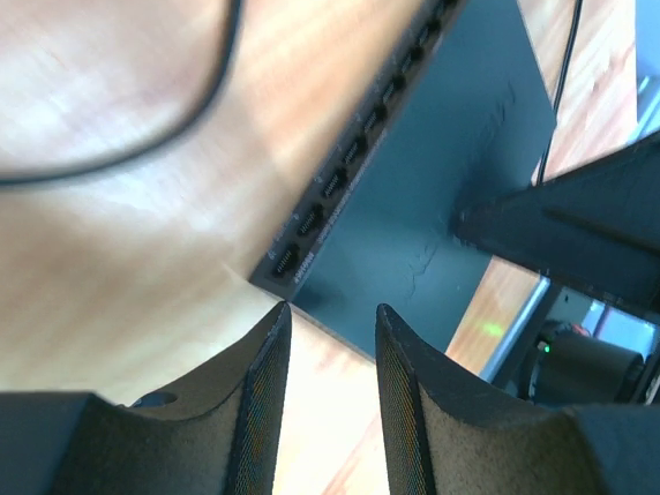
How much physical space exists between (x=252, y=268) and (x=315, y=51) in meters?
0.079

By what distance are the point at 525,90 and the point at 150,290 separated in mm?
185

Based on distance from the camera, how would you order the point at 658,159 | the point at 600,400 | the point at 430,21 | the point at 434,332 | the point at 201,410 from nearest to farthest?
the point at 201,410 → the point at 658,159 → the point at 430,21 → the point at 434,332 → the point at 600,400

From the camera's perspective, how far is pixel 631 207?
0.505 ft

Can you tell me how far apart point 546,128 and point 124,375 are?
22.4 centimetres

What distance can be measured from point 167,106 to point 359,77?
0.252 ft

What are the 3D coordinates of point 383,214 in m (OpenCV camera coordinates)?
(0.019, -0.012, 0.160)

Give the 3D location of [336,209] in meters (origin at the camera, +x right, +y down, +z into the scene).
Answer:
(0.002, -0.012, 0.148)

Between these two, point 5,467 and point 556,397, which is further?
point 556,397

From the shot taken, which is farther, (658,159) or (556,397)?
(556,397)

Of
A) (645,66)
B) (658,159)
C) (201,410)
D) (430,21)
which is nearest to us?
(201,410)

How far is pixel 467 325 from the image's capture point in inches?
10.66

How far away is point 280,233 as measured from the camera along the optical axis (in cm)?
16.3

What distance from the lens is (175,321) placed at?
0.143 m

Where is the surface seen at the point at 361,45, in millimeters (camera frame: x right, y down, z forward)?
(12, -76, 170)

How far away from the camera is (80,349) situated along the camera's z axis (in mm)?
126

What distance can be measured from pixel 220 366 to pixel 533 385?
0.932ft

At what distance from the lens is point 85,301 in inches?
4.89

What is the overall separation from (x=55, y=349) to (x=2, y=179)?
4.6cm

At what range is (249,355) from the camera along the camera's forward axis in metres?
0.096

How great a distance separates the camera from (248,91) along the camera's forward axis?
0.471 ft

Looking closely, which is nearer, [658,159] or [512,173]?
[658,159]

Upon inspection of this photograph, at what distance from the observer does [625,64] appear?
1.153 ft
